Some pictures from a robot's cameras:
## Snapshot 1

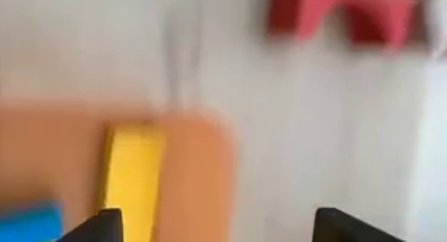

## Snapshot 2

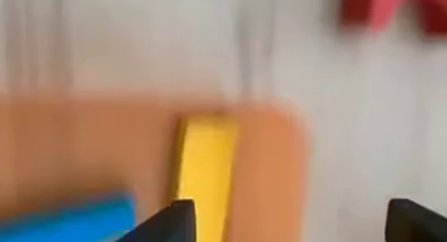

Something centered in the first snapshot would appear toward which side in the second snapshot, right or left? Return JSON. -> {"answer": "right"}
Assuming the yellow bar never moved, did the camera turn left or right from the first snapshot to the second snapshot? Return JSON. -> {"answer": "left"}
